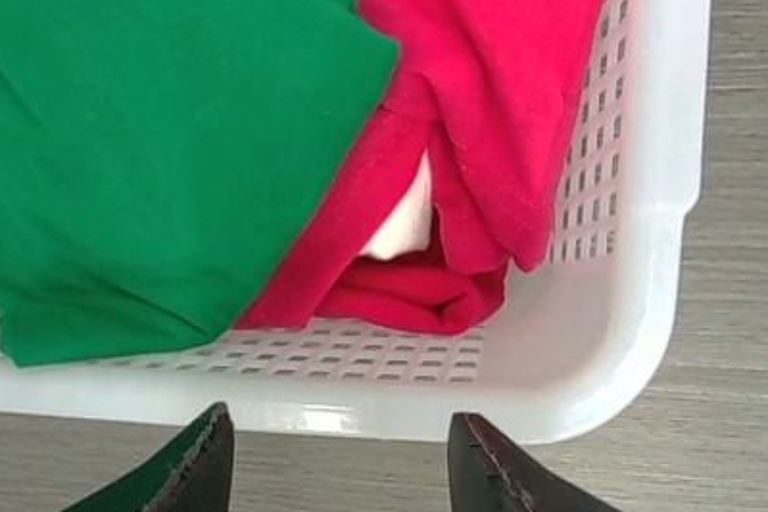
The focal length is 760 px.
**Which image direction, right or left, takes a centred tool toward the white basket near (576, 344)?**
right

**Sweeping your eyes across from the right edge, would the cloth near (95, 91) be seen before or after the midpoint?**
after

